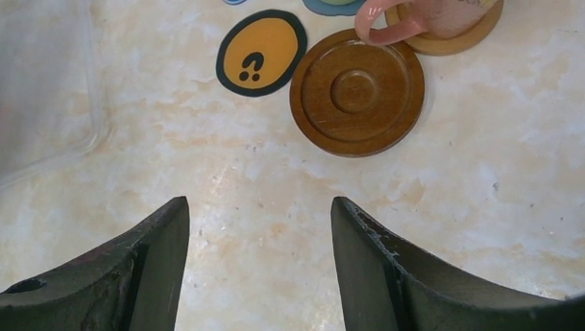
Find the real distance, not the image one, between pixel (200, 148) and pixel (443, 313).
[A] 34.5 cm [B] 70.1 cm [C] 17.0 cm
A
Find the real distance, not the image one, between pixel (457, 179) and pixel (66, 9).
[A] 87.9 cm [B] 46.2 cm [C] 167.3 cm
B
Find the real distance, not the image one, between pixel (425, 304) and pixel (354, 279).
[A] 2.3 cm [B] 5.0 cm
B
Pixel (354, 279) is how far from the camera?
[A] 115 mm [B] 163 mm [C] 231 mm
A
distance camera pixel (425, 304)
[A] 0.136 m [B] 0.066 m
B
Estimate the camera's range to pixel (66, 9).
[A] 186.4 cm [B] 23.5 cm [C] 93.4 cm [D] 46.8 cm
D
